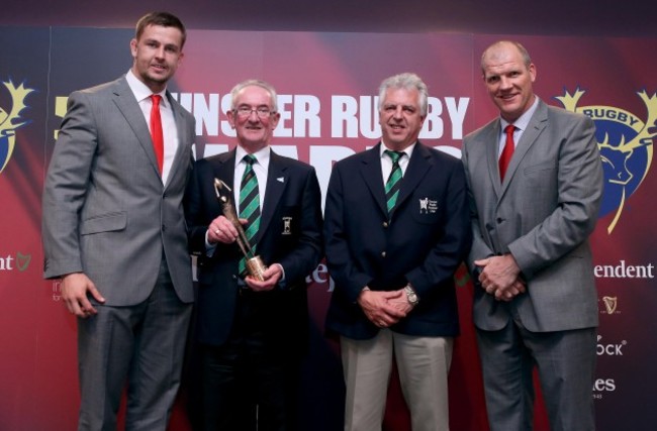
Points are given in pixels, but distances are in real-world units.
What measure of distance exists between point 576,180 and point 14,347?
302cm

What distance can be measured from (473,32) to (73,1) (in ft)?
7.84

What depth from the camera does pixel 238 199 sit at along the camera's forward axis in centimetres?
256

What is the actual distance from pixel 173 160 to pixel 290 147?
1003 millimetres

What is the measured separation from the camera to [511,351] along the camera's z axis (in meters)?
2.45

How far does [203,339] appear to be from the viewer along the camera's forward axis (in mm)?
2438

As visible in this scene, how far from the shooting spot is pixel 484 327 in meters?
2.46

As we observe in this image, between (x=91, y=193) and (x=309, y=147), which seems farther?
(x=309, y=147)

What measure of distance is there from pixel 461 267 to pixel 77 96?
216 centimetres

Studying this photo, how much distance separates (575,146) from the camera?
236 cm

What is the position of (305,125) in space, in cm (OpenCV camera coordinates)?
(-13, -51, 337)

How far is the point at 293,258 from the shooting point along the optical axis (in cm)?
247

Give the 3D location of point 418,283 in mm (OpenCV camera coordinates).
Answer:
(362, 271, 2357)

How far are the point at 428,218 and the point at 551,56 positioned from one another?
1.57 meters

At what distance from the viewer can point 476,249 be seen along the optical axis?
248 centimetres

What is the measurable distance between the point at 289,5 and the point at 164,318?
2.07 metres

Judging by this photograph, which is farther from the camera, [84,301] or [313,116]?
[313,116]

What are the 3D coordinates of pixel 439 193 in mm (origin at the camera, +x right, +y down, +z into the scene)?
(467, -94, 2488)

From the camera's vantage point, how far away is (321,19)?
354 cm

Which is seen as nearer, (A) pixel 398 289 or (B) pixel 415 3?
(A) pixel 398 289

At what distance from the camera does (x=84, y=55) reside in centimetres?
332
